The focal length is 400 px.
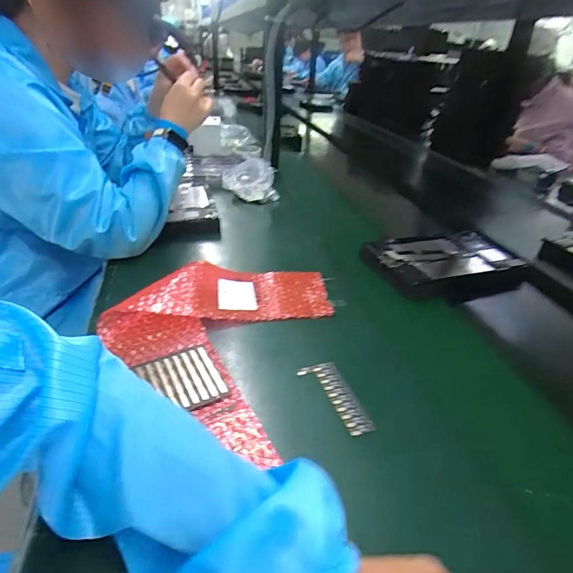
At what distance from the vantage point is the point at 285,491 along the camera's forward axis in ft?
0.733

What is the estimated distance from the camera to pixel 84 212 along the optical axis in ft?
1.907

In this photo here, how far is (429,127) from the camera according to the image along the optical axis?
68.87 inches

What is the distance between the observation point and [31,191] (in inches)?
22.92

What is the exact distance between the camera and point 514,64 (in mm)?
1270

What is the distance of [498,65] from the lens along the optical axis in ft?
4.174

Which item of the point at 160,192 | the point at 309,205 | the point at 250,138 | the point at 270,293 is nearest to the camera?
the point at 270,293

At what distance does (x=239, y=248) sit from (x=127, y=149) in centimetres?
31.2

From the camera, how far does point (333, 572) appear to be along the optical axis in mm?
217

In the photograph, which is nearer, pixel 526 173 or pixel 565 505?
pixel 565 505

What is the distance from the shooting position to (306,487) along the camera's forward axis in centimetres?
23.4

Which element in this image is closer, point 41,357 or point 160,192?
point 41,357

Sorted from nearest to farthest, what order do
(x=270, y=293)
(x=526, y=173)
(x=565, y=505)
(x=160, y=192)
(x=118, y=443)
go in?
(x=118, y=443), (x=565, y=505), (x=270, y=293), (x=160, y=192), (x=526, y=173)

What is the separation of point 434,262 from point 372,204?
1.115 metres

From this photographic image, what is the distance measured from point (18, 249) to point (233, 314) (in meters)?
0.456

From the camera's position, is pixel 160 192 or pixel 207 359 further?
pixel 160 192

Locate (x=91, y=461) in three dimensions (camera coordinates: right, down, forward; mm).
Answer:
(-121, 108, 246)

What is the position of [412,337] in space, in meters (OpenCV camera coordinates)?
(0.168, 0.069, 0.530)

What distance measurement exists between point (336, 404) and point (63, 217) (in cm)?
47.5

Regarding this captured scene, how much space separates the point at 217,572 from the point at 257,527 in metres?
0.028

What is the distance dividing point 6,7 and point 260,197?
0.516 m

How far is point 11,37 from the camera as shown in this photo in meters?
0.611

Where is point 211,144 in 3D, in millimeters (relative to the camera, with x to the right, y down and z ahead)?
(-224, -424, 1182)
